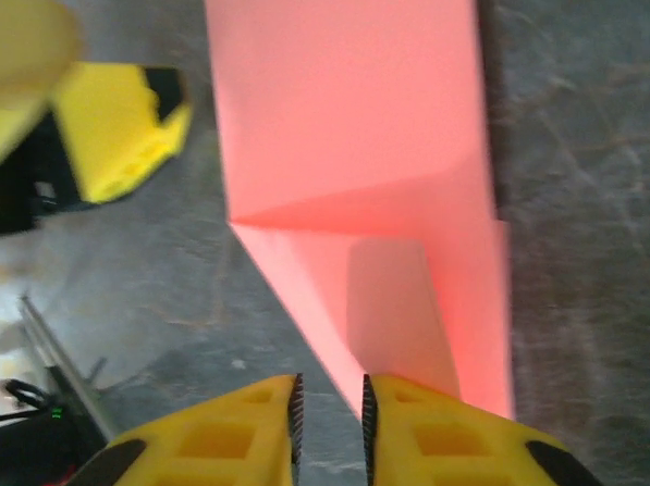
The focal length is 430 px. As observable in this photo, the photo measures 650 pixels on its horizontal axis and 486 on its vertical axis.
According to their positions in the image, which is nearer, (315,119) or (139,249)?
(315,119)

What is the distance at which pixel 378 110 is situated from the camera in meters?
0.11

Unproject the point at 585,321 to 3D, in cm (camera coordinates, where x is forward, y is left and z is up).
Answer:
(7.9, -4.9, -1.5)

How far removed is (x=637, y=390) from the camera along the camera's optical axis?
7.4 cm

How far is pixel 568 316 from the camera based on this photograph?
0.266ft

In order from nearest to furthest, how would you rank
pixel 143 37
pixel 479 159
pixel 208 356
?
pixel 479 159
pixel 208 356
pixel 143 37

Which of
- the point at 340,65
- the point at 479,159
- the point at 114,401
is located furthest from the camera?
the point at 114,401

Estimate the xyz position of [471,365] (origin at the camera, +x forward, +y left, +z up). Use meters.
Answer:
(0.096, -0.033, -0.028)

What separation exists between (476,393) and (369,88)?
79mm

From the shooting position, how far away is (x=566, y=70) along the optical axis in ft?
0.25

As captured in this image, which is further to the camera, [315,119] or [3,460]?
[3,460]

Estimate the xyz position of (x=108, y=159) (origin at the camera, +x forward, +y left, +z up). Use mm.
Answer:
(166, 84, 33)

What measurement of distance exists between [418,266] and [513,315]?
0.02 m

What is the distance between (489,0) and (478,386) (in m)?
0.08

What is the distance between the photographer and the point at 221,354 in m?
0.19

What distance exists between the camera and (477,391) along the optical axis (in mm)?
95

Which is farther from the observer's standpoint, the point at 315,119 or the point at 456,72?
the point at 315,119

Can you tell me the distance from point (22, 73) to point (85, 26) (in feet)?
0.78

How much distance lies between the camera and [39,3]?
0.10 meters

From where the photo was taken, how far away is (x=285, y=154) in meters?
0.14

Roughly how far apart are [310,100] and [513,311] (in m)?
0.08

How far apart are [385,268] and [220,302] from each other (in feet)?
0.31

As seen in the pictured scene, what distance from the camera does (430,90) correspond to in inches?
3.86
